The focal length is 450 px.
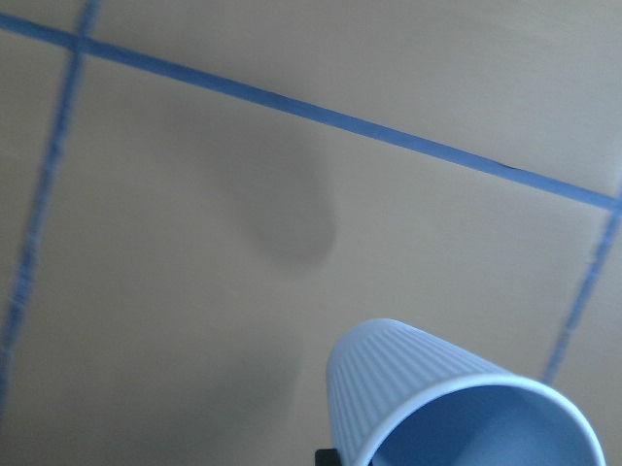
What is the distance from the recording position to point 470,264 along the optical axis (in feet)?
1.103

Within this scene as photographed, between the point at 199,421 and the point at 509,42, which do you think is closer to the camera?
the point at 509,42

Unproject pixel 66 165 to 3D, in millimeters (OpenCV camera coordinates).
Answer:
(-160, -46, 295)

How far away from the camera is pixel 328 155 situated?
31.1cm

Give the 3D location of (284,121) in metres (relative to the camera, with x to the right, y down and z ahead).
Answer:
(-0.018, -0.077, 0.305)

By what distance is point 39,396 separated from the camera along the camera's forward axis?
0.320m

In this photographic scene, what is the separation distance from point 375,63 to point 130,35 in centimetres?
15.9

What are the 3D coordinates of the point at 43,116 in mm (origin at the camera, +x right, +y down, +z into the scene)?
(-172, -77, 289)

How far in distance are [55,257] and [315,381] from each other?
0.202m

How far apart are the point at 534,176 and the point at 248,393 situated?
0.866 ft

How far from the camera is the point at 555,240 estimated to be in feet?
1.114

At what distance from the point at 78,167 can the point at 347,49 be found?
0.636ft

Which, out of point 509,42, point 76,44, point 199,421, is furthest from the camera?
point 199,421

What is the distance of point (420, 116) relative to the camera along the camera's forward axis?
313mm

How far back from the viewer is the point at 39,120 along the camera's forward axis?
0.949ft

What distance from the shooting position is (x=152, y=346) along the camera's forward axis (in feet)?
1.058

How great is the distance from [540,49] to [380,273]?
0.192 m

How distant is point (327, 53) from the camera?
300mm

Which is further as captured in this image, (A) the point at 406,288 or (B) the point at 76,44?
(A) the point at 406,288

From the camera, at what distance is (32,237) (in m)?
0.301

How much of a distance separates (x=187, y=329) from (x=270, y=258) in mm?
79

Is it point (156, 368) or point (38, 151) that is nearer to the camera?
point (38, 151)

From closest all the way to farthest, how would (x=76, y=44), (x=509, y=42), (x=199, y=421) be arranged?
(x=76, y=44) < (x=509, y=42) < (x=199, y=421)
